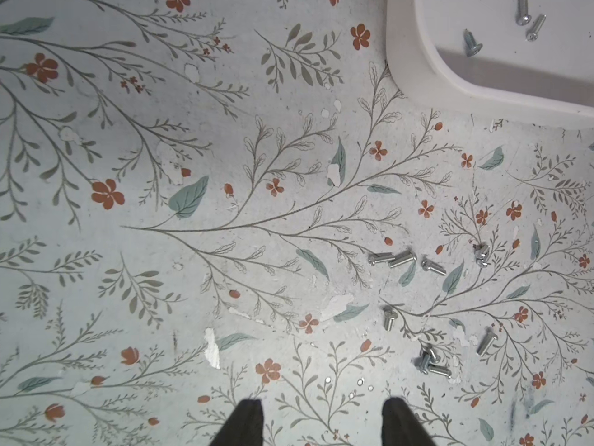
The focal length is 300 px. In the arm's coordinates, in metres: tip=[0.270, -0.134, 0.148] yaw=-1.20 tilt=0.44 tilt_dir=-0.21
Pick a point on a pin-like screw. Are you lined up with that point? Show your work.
Pin-like screw: at (524, 17)
Where the gripper would land: (280, 294)
Error right in the picture: about 0.200 m
Error up in the picture: about 0.205 m
Picture right, in the arm's axes = (cos(yaw), sin(yaw)) = (cos(-1.20), sin(-1.20)) = (0.362, -0.932)
Picture up, in the arm's axes = (-sin(yaw), cos(yaw)) = (0.932, 0.362)
Move = error right * picture right + error up * picture up = 0.200 * (0.362, -0.932) + 0.205 * (0.932, 0.362) = (0.263, -0.112) m
New position = tip + move = (0.270, -0.134) + (0.263, -0.112) = (0.533, -0.246) m
Distance to move = sqrt(0.263^2 + (-0.112)^2) = 0.286 m
Lined up (within 0.02 m)? 0.286 >= 0.02, so no
